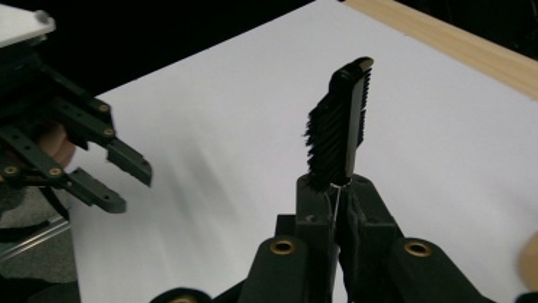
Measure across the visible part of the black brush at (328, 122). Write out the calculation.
Real size ≈ 1.5 cm
Opposite edges: (309, 120), (362, 127)
Apparent size = √((362 − 309)² + (127 − 120)²) = 53 px
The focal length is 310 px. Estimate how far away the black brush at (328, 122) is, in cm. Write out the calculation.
Distance from the camera = focal length × real size / apparent size = 310 × 1.5 / 53 = 8.8 cm
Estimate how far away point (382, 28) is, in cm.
47.3
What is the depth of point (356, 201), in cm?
8.5
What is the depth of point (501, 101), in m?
0.350
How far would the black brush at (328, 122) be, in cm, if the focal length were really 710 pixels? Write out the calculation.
Distance from the camera = focal length × real size / apparent size = 710 × 1.5 / 53 = 20.1 cm
